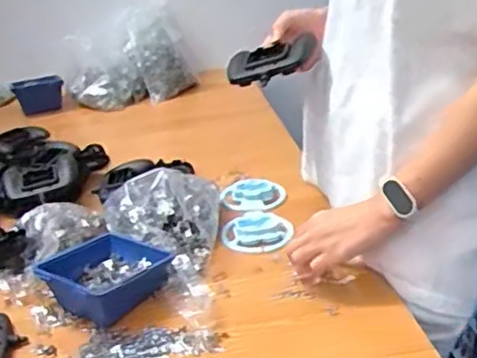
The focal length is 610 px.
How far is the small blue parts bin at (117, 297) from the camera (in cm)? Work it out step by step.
Opposite edges: (65, 311), (150, 245)
Real size ≈ 13.6 cm
Size in pixels = sqrt((150 - 65)^2 + (311 - 245)^2) = 108 px
Depth = focal length * real size / size in pixels = 610 * 13.6 / 108 = 76.8 cm
